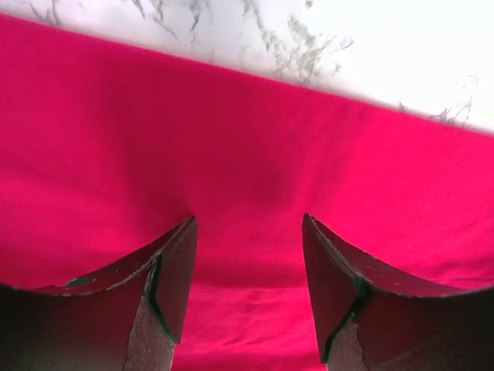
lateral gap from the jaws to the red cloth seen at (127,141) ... Left 5.0 cm.
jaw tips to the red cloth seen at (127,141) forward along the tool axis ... 1.4 cm.
